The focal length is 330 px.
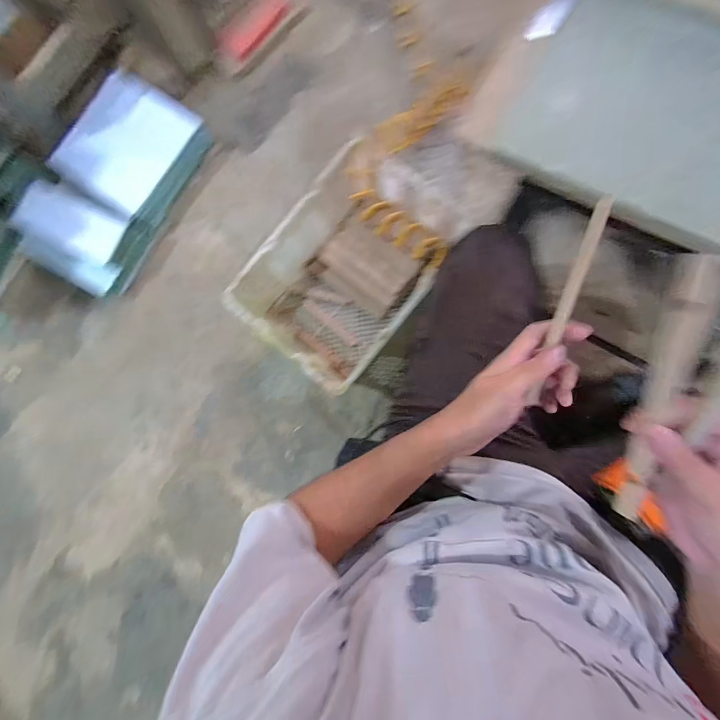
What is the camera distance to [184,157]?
0.923m

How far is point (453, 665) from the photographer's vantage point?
0.177m

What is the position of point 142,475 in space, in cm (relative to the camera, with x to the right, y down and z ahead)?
(-58.3, 31.0, 87.8)

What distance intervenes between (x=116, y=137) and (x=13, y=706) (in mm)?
1500

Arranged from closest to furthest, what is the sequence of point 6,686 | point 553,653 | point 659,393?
point 553,653 < point 659,393 < point 6,686

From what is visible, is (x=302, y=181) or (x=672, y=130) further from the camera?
(x=302, y=181)

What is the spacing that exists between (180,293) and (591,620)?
40.52 inches

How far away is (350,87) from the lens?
92.7 centimetres

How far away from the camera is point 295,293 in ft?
2.907

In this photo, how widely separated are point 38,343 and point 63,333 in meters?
0.077

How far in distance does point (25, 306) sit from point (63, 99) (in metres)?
0.611

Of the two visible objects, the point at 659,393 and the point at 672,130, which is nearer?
the point at 659,393

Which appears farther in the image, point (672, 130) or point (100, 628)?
point (100, 628)

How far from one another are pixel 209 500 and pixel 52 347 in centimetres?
69.3

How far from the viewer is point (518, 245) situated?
0.403m

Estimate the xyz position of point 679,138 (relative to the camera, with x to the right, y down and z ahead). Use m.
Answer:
(0.385, -0.267, 0.395)

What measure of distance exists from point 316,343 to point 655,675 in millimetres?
774

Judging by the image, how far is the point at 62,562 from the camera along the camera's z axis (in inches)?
34.45

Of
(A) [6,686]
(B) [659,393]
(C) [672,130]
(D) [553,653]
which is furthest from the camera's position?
(A) [6,686]

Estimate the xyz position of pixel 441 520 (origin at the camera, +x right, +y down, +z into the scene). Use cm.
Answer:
(8.3, 16.3, 33.3)

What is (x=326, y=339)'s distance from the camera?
0.879 meters

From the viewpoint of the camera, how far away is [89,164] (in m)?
0.897

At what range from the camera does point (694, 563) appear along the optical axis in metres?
0.262
